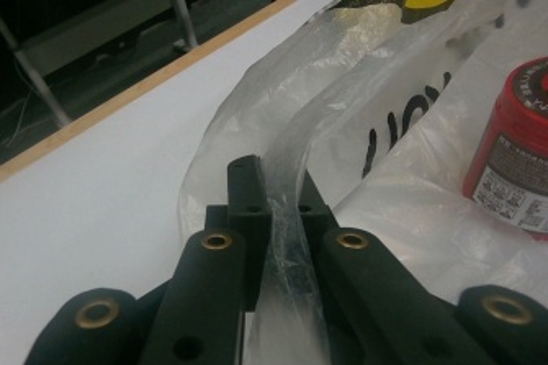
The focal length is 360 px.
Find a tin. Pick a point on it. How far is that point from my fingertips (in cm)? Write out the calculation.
Where the fingertips would meet: pixel (270, 220), depth: about 11.4 cm
Tin: pixel (540, 154), depth: about 15.7 cm
Forward = object depth - fingertip depth = 15.7 - 11.4 = 4.3 cm
Right of the fingertips: about 12.4 cm
Down from the fingertips: about -2.6 cm
Straight-line distance = sqrt(forward^2 + right^2 + down^2) = sqrt(4.3^2 + 12.4^2 + (-2.6)^2) = 13.4 cm
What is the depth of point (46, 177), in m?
0.32
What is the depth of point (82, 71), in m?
1.97
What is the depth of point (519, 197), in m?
0.17
